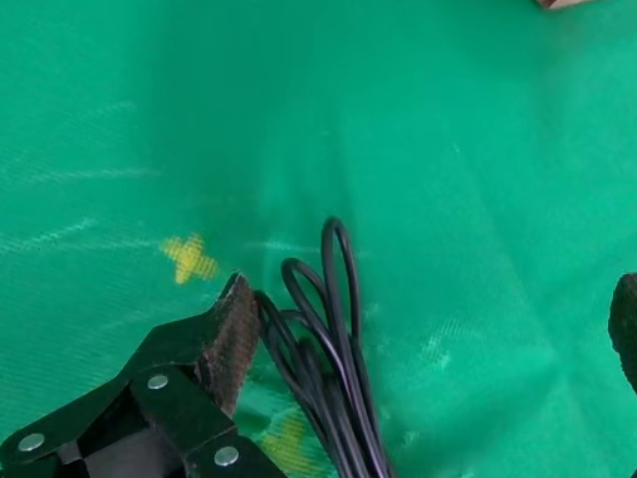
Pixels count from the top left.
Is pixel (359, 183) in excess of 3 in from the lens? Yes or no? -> yes
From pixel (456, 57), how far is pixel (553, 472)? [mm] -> 151 mm
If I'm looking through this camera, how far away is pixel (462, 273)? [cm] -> 18.1 cm
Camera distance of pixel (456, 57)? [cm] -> 20.0 cm
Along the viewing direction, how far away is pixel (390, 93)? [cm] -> 19.1 cm
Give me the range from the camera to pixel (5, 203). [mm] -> 163 mm
